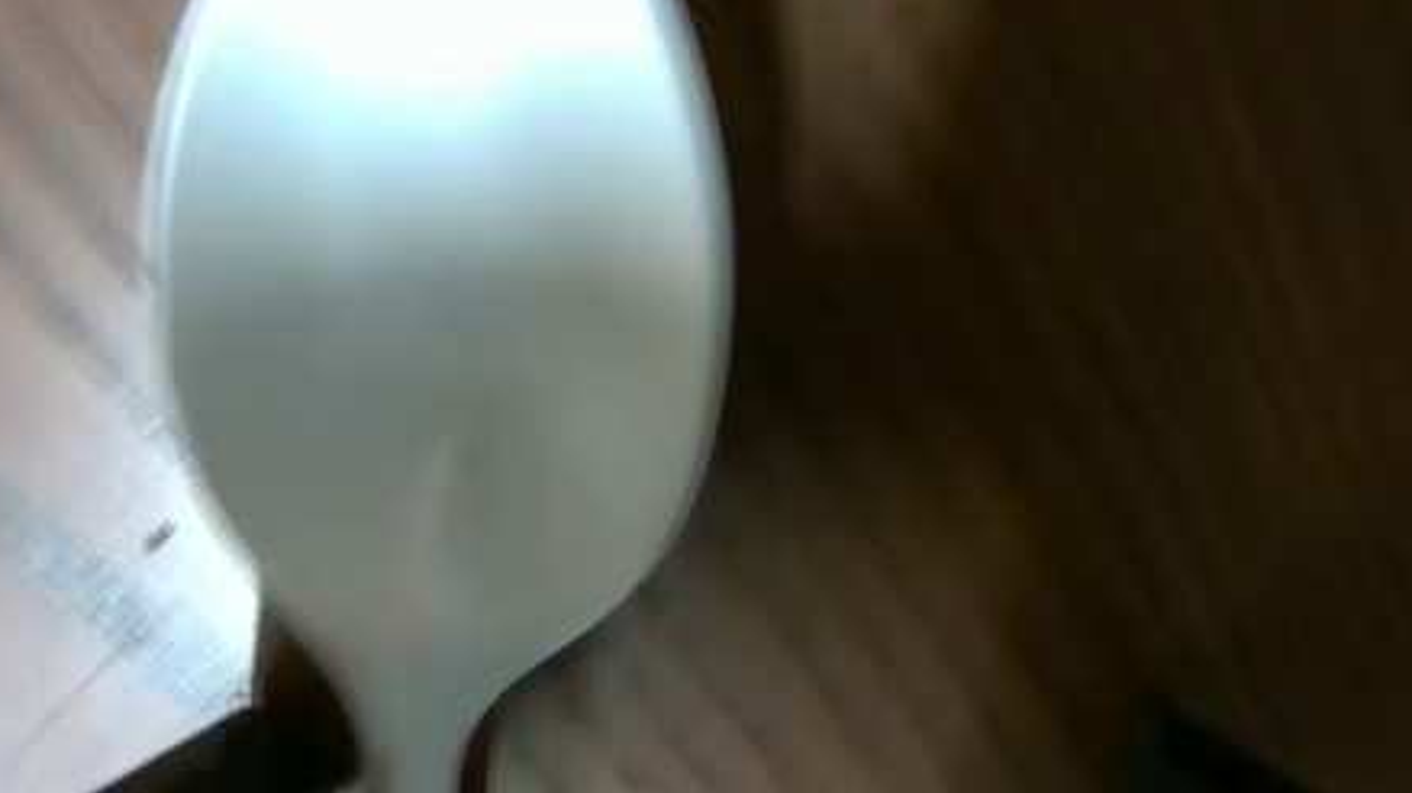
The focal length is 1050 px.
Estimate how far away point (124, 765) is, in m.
0.10
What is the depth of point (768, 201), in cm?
7.6
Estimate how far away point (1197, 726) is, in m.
0.09
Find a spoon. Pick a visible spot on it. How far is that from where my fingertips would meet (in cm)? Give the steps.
Where the fingertips would meet: at (688, 769), depth: about 9.5 cm
Spoon: at (443, 240), depth: about 6.8 cm
Forward = object depth - fingertip depth = 6.8 - 9.5 = -2.7 cm
Right of the fingertips: about -1.6 cm
Down from the fingertips: about -4.4 cm
Straight-line distance = sqrt(forward^2 + right^2 + down^2) = sqrt((-2.7)^2 + (-1.6)^2 + (-4.4)^2) = 5.4 cm
